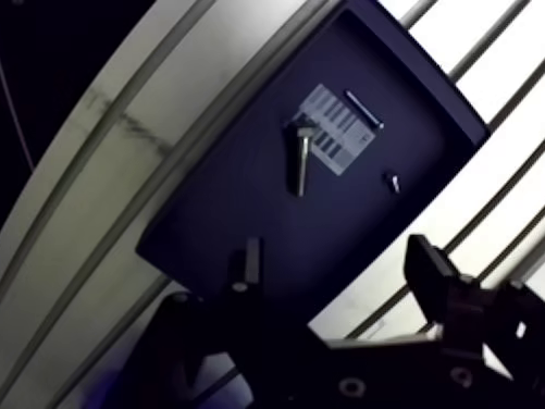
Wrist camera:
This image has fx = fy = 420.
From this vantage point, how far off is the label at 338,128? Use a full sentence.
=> From the viewpoint of this photo, the label at 338,128 is 25.8 cm away.
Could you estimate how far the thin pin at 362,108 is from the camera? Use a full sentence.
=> The picture puts the thin pin at 362,108 at a depth of 25.1 cm.
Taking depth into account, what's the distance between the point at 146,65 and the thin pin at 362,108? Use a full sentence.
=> Going straight from the point at 146,65 to the thin pin at 362,108 covers 13.9 cm.
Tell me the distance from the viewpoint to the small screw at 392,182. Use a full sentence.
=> The z-distance from the camera to the small screw at 392,182 is 26.9 cm.
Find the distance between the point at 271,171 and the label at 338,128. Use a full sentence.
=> In the real scene, the point at 271,171 and the label at 338,128 are separated by 5.1 cm, point to point.
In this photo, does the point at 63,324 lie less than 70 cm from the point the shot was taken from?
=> yes
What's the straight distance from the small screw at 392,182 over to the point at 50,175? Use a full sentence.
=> The vector from the small screw at 392,182 to the point at 50,175 has a length of 23.4 cm.
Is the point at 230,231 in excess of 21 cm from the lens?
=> yes
